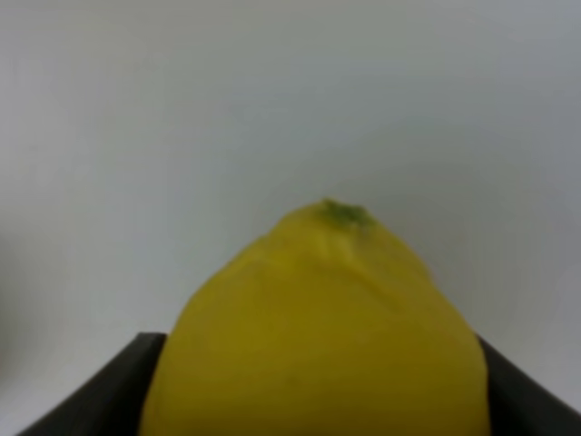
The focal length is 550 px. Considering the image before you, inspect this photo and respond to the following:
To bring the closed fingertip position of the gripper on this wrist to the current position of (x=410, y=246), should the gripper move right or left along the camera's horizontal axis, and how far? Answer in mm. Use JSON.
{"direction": "right", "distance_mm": 34}

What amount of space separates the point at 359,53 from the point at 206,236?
0.251ft

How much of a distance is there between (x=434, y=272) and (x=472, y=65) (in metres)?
0.064

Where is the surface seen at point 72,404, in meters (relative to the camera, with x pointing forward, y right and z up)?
(0.100, -0.039, -0.033)

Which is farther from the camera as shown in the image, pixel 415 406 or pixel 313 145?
pixel 313 145

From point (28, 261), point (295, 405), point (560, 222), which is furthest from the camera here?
point (28, 261)

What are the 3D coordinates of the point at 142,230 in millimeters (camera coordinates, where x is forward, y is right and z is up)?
(184, -49, -3)

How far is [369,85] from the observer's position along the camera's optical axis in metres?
0.172

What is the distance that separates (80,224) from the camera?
0.186 meters

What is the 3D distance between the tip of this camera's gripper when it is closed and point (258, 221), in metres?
0.068

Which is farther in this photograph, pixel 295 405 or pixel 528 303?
pixel 528 303

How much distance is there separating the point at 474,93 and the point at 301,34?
0.057 metres

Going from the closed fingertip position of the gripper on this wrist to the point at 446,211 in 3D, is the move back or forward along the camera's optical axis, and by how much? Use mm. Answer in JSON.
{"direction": "forward", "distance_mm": 52}

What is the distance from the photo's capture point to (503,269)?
17.1cm

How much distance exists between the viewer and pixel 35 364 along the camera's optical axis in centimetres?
19.1

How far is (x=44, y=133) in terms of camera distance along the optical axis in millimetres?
185

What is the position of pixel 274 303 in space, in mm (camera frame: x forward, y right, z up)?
(90, -3, -14)

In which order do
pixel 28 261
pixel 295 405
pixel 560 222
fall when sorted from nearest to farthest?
pixel 295 405 < pixel 560 222 < pixel 28 261

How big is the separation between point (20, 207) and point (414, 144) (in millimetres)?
133

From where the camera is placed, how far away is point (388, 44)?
0.171 m

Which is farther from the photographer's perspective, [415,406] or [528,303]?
[528,303]

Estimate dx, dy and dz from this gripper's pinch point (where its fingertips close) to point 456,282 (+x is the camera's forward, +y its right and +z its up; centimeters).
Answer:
(5.3, 4.8, 1.2)

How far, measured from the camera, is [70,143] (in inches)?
7.26

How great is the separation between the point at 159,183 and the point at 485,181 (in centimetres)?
10.4

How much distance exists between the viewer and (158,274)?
18.4 cm

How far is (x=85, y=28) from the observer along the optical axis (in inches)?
7.14

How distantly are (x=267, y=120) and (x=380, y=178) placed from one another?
0.041 meters
